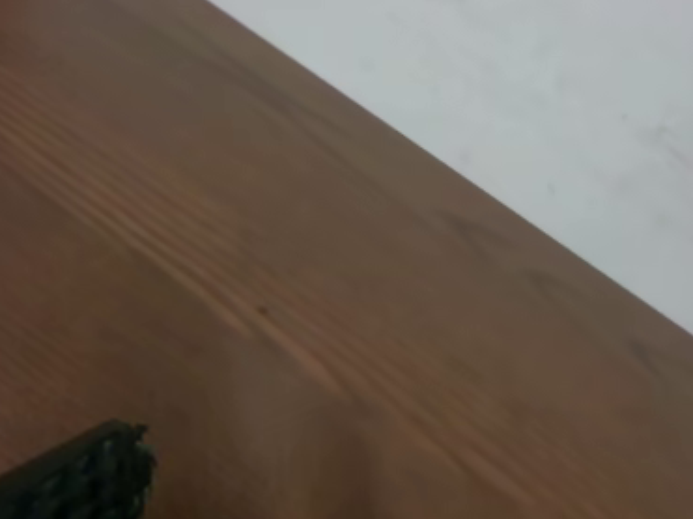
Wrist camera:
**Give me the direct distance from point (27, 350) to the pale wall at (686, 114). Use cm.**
Roughly 51.6 centimeters.

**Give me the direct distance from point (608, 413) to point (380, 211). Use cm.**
Roughly 22.8 centimeters.

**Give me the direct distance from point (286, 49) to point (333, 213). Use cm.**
Roughly 24.4 centimeters.

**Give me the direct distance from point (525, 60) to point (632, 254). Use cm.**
Roughly 22.2 centimeters.

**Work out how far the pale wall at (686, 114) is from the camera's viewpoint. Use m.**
Maybe 0.500 meters.

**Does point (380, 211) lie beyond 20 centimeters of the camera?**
Yep.

